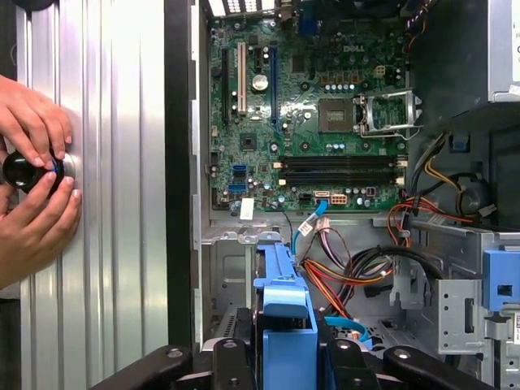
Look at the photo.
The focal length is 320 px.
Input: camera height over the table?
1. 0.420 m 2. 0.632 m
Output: 1. 0.420 m
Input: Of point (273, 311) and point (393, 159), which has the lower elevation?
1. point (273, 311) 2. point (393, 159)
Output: 2. point (393, 159)
